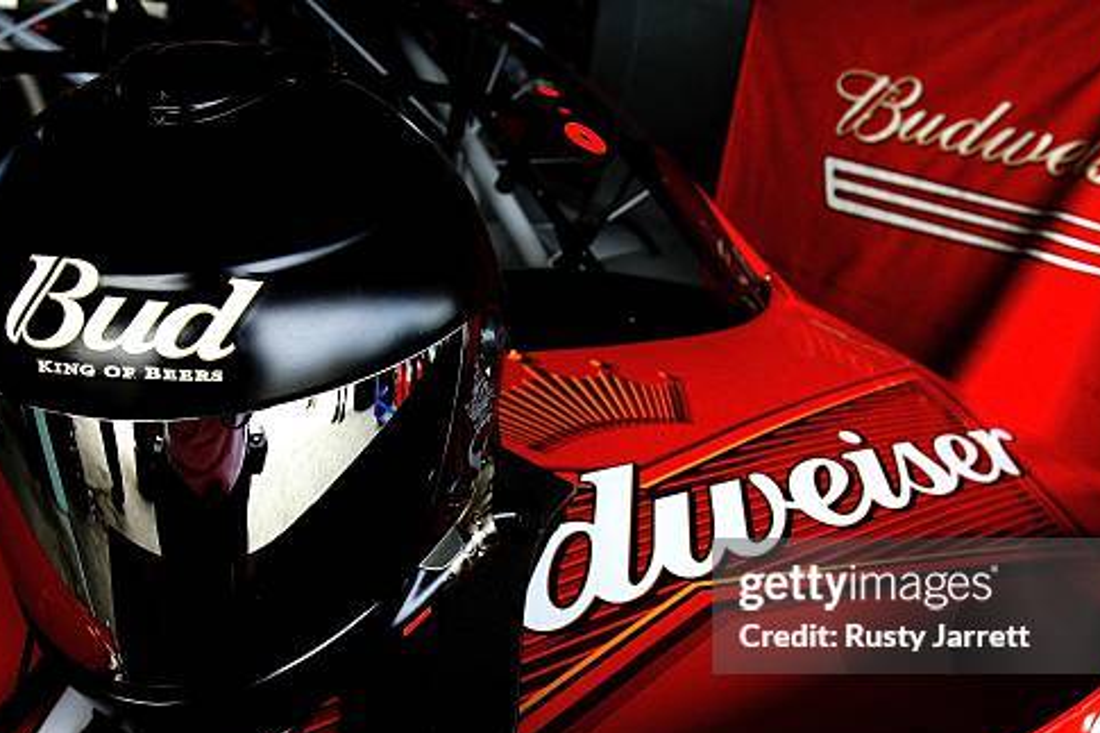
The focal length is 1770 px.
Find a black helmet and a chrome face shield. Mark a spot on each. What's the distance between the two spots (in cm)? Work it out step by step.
Black helmet: pixel (221, 371), depth ≈ 72.7 cm
Chrome face shield: pixel (230, 520), depth ≈ 75.8 cm
Offset in the image plane ≈ 6.3 cm
Depth offset = 75.8 − 72.7 = 3.1 cm
Total distance = √(offset in the image plane² + depth offset²) = √(6.3² + 3.1²) = 7.0 cm
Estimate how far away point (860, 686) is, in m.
0.977
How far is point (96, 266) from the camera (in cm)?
72.8
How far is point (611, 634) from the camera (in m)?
1.000
